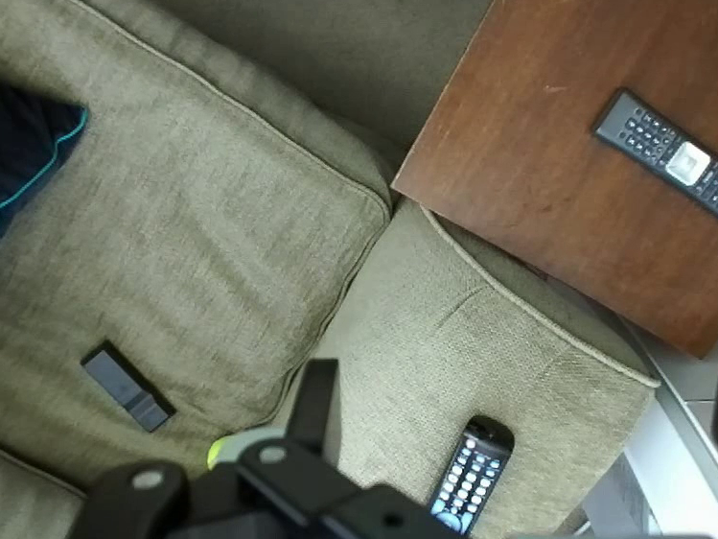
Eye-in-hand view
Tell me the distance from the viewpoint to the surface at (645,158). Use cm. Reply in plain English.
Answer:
Depth: 69.6 cm.
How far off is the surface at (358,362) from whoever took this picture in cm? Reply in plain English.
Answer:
It's roughly 76.6 cm from the lens.
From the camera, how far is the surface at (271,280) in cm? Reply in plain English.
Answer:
Around 86.7 cm.
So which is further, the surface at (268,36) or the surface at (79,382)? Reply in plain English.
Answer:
The surface at (268,36) is the farther one.
